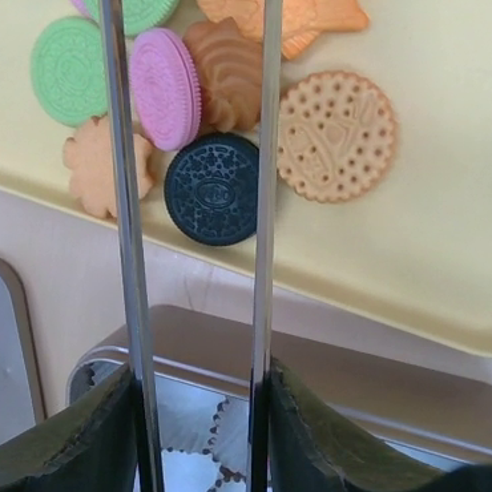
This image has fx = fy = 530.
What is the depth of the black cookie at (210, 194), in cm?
21.3
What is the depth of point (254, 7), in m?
0.186
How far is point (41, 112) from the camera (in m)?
0.243
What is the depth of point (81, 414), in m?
0.101
